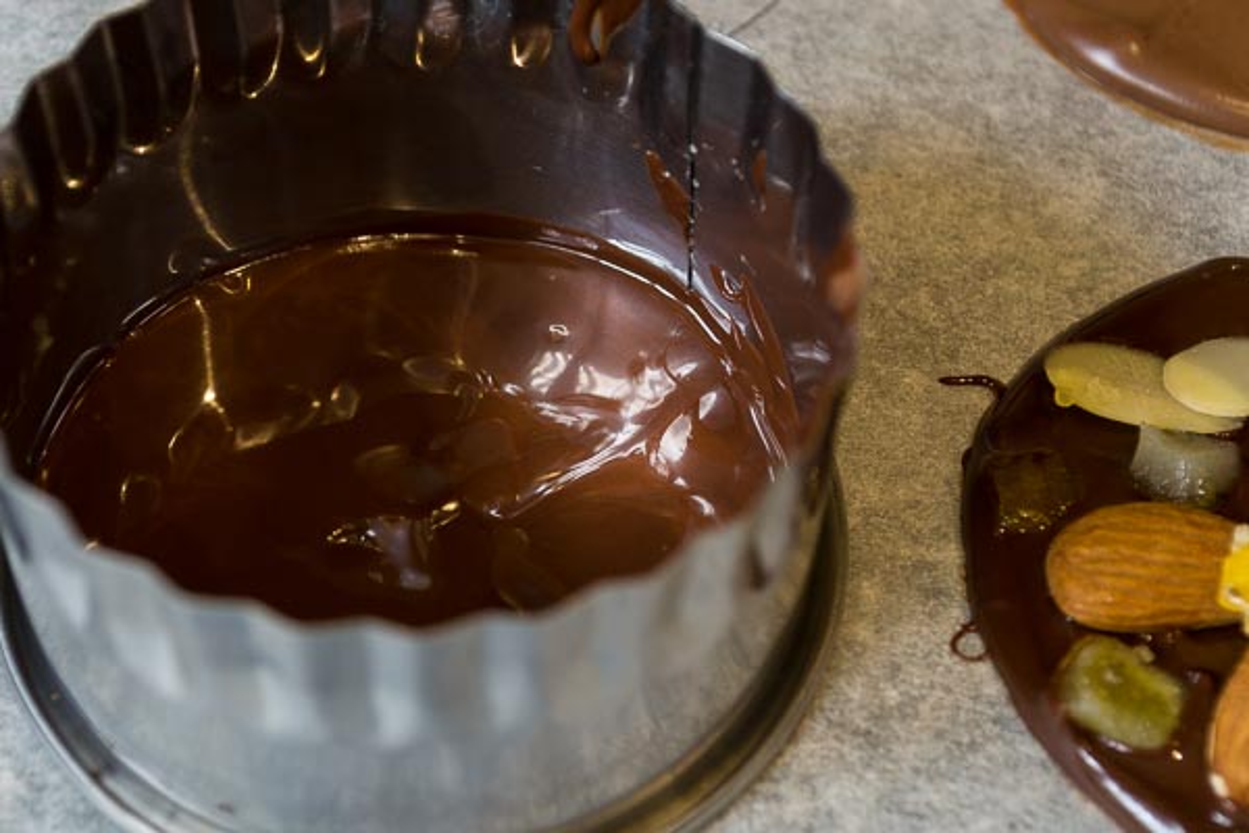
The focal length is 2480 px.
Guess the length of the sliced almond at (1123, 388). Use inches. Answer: 0.9 inches
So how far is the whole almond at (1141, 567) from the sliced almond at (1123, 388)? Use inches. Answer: 1.1 inches
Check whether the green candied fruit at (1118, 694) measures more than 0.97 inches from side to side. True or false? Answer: False
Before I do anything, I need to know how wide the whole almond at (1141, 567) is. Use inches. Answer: 0.5 inches
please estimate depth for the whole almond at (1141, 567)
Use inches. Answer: 10.5 inches
